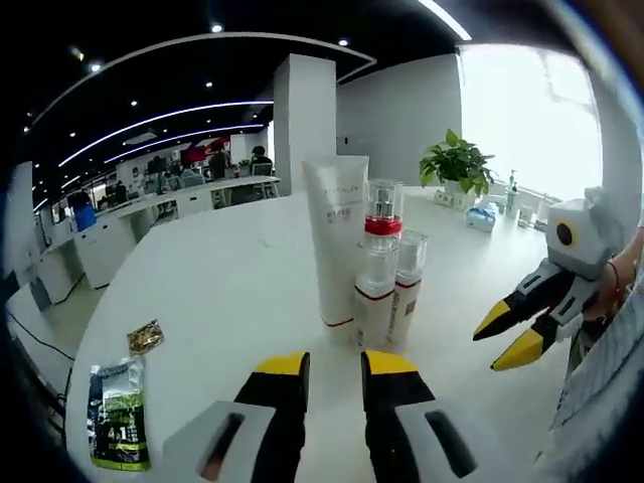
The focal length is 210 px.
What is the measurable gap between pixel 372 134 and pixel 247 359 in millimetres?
3284

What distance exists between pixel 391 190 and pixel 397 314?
0.389 ft

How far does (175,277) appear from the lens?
1.123 ft

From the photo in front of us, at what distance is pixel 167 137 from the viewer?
140.37 inches

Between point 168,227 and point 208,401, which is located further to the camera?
point 168,227

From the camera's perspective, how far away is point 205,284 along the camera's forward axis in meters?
0.327

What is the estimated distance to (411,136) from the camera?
7.537 feet

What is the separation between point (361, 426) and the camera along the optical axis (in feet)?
0.437

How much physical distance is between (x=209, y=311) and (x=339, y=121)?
3.892 m

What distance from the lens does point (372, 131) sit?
9.052 ft

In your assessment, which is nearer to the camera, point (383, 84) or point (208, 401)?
point (208, 401)

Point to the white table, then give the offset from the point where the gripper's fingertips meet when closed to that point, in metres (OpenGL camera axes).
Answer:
(221,282), offset (-0.189, 0.002, -0.210)

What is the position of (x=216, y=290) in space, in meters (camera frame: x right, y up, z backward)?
(-0.190, -0.059, -0.311)

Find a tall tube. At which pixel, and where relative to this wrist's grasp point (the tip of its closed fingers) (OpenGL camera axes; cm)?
(336, 236), offset (0.7, 6.5, -4.6)

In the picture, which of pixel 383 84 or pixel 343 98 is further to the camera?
pixel 343 98

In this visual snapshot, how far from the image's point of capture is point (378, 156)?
9.209 feet

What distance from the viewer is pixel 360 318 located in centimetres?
18.6

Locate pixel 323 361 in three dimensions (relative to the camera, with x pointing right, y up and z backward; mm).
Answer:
(-8, -111, -200)

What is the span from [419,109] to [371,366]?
294.1 centimetres
